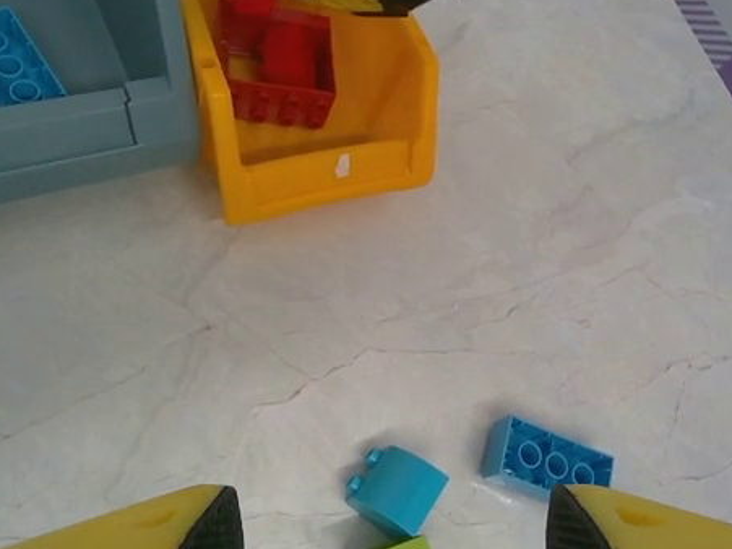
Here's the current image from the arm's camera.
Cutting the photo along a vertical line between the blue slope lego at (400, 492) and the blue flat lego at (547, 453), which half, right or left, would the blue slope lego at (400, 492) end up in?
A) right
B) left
B
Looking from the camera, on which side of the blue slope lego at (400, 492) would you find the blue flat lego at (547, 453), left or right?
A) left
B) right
B
